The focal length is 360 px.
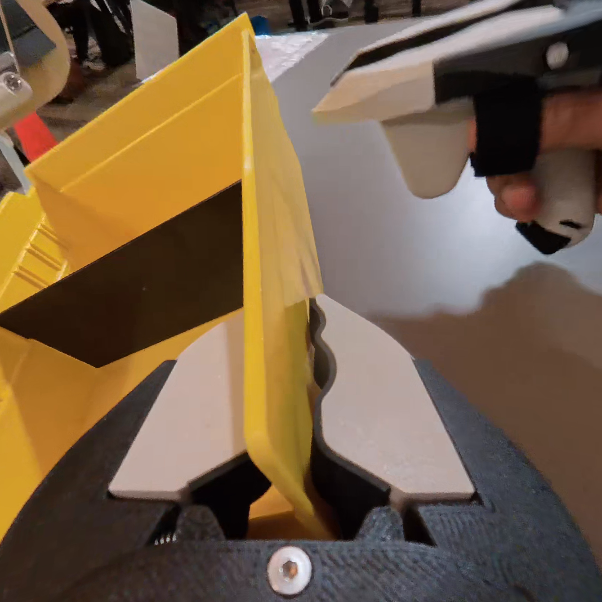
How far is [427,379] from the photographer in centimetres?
8.7

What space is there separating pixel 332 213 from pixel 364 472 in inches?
10.58

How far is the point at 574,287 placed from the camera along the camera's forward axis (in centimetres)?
21.2

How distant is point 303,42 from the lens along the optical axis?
0.60 meters

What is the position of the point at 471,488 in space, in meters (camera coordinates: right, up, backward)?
(0.030, -0.034, -0.062)

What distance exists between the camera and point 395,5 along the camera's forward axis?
109.57 inches

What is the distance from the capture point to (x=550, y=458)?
160 millimetres

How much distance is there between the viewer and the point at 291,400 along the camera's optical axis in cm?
9.2

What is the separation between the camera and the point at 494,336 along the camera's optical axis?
20.5 centimetres

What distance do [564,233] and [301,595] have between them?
21.5cm

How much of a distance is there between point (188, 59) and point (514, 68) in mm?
216

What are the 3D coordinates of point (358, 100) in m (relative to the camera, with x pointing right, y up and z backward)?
(0.024, 0.081, -0.154)

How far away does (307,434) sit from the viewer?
9.8cm

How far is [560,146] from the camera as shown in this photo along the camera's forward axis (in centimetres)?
15.1

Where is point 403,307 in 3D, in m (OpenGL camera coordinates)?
(0.066, -0.006, -0.234)

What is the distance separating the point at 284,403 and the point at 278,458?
0.052 feet
